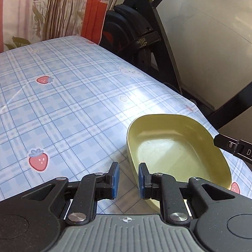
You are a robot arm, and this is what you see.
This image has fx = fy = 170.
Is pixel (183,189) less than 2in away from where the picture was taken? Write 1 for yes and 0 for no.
0

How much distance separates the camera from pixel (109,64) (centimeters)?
Around 36.5cm

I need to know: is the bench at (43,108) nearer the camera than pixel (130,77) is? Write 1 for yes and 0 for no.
1

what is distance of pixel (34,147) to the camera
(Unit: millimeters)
Around 194mm

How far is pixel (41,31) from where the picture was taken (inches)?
Around 18.0in

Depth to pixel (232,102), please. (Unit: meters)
Around 0.487m

